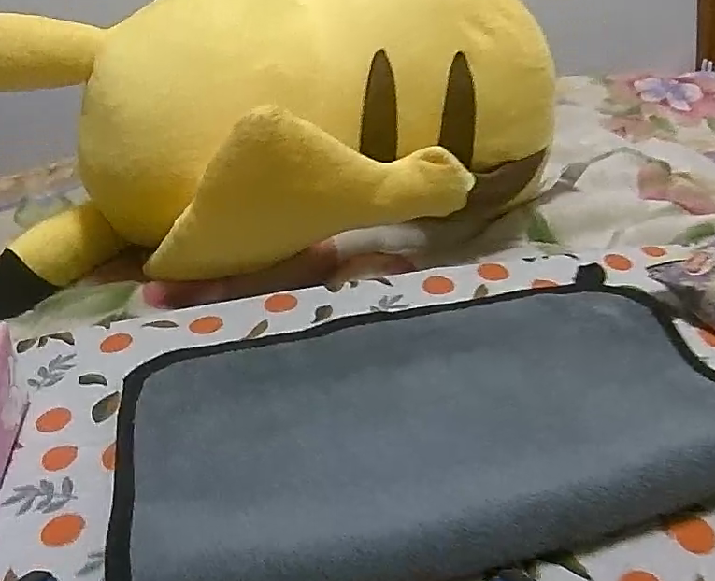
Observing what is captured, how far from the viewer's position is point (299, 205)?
1.447 feet

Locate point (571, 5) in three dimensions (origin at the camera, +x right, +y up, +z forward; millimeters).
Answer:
(547, 737, 1606)

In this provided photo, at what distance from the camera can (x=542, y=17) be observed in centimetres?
160.7

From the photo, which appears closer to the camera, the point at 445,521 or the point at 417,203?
the point at 445,521

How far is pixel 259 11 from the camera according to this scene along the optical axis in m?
0.492

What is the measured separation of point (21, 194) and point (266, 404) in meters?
0.554

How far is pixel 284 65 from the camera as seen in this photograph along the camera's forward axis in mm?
479

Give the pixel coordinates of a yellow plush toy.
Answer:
(293, 108)

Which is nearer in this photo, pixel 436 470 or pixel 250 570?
pixel 250 570

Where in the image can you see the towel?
[423,445]

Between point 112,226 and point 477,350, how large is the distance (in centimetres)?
32.1

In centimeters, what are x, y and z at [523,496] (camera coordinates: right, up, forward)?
(6.5, -7.6, 25.3)

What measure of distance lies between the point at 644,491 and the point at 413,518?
0.097 metres

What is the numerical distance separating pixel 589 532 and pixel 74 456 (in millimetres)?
241

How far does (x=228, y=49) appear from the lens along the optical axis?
468 millimetres

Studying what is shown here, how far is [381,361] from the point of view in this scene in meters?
0.358

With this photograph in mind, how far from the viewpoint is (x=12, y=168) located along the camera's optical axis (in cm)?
145.4

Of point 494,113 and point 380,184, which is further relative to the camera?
point 494,113

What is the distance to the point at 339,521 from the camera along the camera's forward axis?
0.245 meters
